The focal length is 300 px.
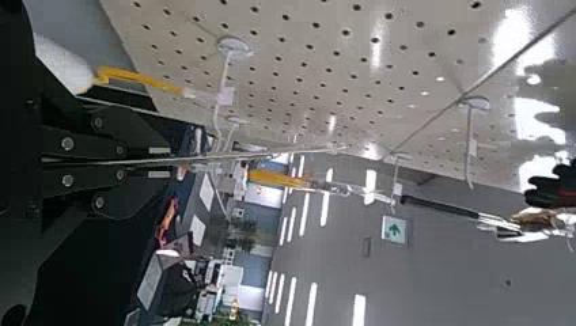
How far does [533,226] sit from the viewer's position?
1.601 ft

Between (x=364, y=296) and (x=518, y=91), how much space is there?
10.751ft

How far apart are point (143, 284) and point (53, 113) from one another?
1557 millimetres

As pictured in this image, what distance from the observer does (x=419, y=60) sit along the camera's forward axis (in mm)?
292

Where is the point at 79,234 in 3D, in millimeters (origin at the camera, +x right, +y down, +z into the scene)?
(-961, 311, 1336)

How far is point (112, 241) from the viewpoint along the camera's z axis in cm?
134.6

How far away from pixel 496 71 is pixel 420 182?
2.838 m

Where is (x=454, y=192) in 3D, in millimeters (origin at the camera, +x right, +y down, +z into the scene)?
(1320, 207, 2354)

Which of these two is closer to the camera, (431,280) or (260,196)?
(431,280)

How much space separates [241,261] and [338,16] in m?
8.794

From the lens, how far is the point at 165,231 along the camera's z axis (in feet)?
5.084

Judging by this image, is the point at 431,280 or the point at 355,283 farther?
the point at 355,283

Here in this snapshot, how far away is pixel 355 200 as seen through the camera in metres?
4.311

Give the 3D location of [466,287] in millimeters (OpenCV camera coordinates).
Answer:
(1135, 779, 1879)

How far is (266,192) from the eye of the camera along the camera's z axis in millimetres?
8899

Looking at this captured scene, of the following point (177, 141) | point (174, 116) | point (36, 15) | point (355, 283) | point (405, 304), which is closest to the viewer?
point (36, 15)

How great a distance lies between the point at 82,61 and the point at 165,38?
87 mm

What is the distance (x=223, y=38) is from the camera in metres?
0.308

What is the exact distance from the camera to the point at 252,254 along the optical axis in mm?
8550

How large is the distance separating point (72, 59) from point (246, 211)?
8.741m

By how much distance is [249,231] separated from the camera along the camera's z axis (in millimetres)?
8689

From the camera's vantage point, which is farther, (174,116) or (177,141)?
(177,141)

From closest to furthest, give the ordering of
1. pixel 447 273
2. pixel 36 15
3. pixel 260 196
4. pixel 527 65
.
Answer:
pixel 527 65, pixel 36 15, pixel 447 273, pixel 260 196
